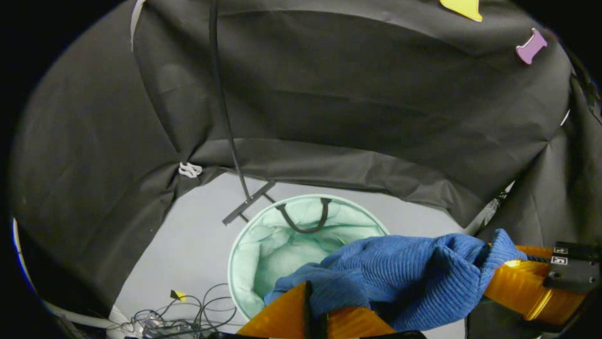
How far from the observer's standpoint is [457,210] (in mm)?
703

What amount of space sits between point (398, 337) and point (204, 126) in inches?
32.80

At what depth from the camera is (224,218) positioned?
74.1 cm

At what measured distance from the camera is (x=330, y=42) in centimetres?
42.9

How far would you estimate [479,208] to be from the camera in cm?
64.6

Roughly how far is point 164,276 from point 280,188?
0.630 meters

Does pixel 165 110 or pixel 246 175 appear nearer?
pixel 165 110

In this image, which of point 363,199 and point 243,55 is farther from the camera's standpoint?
point 363,199

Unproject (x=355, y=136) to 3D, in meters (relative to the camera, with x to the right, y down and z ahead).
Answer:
(0.174, -0.125, 0.649)

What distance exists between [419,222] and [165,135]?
1.107m

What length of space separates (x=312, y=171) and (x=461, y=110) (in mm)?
588

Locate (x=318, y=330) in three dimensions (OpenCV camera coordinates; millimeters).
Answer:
(6, 88, 71)

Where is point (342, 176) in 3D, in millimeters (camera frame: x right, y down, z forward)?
(159, 30, 782)

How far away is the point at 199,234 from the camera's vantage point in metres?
0.690

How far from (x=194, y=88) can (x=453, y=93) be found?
82.4cm

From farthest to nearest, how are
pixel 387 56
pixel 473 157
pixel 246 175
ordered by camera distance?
pixel 246 175
pixel 473 157
pixel 387 56

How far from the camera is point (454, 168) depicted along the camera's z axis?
2.092 feet

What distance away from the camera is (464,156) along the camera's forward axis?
0.586 m

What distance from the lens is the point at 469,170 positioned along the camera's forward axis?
0.616 metres

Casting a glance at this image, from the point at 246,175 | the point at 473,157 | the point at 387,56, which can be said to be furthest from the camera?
the point at 246,175

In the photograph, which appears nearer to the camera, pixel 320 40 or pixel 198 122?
pixel 320 40

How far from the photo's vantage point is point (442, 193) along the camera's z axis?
720 mm

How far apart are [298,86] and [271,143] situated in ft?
0.904
